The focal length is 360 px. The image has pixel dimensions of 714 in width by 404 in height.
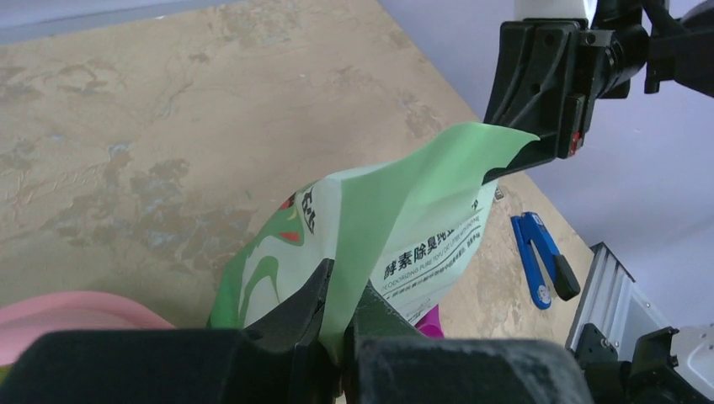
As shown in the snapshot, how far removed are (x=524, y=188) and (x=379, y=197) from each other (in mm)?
639

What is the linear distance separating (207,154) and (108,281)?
0.158m

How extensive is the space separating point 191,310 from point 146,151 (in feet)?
0.554

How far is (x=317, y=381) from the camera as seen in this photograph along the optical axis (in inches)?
2.80

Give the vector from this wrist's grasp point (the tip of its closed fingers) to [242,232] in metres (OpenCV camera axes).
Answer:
(-0.118, 0.004, 0.231)

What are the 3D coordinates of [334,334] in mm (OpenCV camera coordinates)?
(-6, 28, 79)

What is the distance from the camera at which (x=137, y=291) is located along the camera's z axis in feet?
1.023

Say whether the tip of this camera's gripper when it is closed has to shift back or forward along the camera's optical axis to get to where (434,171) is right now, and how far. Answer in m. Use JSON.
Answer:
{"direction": "back", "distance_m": 0.036}

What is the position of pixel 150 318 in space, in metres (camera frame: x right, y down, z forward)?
(-0.141, 0.075, 0.238)

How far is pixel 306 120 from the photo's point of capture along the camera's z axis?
483 millimetres

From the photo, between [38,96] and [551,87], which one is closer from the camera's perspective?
[551,87]

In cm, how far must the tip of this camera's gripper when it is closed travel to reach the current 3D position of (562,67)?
21.8

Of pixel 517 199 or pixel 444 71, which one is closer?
pixel 517 199

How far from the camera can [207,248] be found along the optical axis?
354 millimetres

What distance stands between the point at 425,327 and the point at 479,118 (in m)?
0.453

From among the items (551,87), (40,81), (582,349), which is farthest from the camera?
(582,349)

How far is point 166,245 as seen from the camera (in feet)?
1.109

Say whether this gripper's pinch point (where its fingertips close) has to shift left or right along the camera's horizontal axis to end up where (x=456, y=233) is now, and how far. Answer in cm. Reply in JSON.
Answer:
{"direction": "right", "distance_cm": 5.1}

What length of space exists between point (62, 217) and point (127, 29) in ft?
0.779

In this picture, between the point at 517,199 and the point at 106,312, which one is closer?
the point at 106,312

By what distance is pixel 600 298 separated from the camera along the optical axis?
2.077ft

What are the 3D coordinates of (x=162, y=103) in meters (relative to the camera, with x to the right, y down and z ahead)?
(-0.221, -0.112, 0.395)

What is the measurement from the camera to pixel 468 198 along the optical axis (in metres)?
0.148

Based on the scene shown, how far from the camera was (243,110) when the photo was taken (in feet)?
1.450

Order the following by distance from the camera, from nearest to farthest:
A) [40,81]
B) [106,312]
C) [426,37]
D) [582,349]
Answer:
[106,312] → [40,81] → [582,349] → [426,37]

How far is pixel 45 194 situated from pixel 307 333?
0.354m

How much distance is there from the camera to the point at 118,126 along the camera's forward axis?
36.2 centimetres
